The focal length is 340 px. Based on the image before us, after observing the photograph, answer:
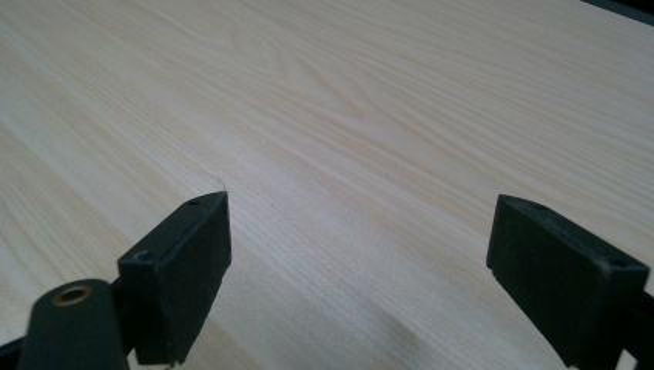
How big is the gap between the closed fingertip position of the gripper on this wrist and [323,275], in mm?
38

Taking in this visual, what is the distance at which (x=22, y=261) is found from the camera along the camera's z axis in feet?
0.399

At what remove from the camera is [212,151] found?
0.165m

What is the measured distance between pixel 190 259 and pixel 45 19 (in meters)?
0.246

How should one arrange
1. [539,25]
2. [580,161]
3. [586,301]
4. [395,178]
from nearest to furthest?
[586,301], [395,178], [580,161], [539,25]

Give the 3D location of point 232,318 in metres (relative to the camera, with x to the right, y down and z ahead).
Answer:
(-0.034, 0.048, 0.119)

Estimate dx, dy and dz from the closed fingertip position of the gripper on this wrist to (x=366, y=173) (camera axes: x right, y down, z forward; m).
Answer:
(0.011, -0.012, 0.058)

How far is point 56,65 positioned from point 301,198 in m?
0.165

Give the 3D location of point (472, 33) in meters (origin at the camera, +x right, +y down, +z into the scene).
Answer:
(0.127, -0.131, 0.288)

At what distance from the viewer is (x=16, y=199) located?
136mm

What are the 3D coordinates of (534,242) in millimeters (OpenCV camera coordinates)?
(49, 14, 78)

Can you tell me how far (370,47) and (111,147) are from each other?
18.4 centimetres

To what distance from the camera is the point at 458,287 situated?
0.137 meters

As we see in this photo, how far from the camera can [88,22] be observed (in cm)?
22.1

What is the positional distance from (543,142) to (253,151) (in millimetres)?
176

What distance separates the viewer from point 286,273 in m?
0.132

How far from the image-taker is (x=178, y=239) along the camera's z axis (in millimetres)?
67

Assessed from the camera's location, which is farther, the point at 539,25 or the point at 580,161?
the point at 539,25

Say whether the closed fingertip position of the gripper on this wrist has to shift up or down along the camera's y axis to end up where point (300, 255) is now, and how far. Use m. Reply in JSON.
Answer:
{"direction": "down", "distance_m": 0.022}

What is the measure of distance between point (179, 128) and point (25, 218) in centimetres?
7.3

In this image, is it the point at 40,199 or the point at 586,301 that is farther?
the point at 40,199

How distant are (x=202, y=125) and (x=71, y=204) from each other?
6.8 centimetres

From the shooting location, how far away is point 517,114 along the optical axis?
0.726 ft

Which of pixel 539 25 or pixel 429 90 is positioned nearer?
pixel 429 90

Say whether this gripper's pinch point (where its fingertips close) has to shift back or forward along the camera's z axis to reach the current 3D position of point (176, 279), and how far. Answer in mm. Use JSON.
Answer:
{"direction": "back", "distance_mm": 48}

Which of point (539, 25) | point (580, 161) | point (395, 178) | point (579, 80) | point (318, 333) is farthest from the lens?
point (539, 25)

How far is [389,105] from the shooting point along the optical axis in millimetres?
208
